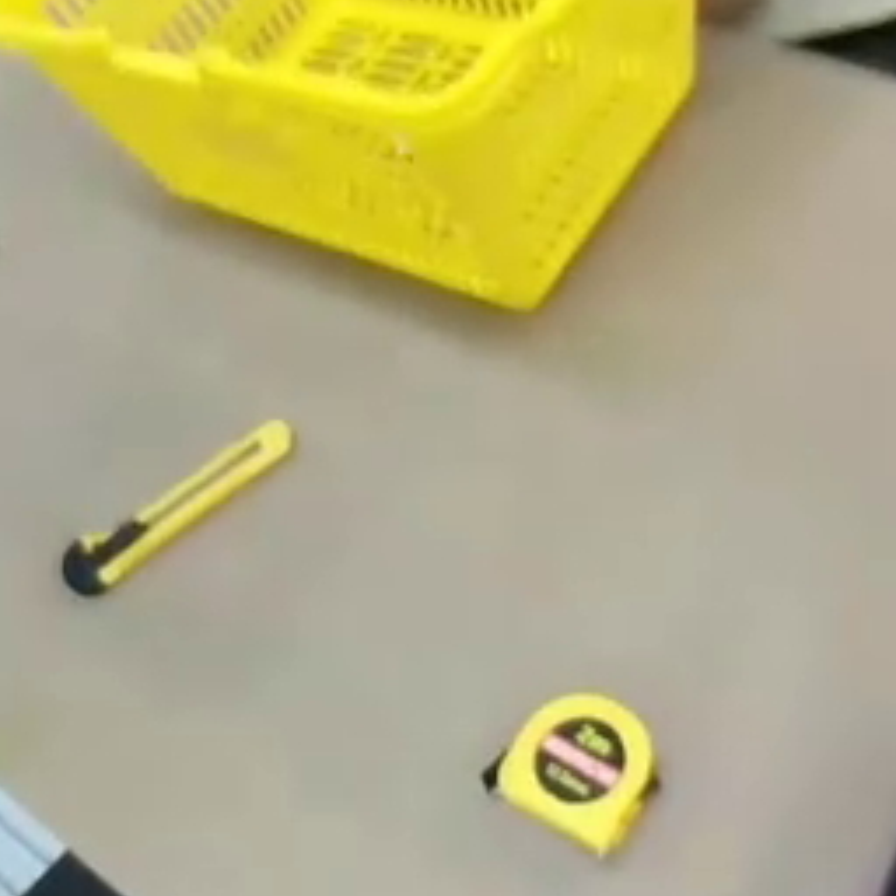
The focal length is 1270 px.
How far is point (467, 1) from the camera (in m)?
0.731
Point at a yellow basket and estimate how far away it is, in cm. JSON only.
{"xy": [369, 1], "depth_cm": 78.0}
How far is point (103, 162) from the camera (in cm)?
82.7
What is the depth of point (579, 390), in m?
0.622
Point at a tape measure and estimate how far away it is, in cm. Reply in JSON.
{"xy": [579, 764], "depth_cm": 52.2}
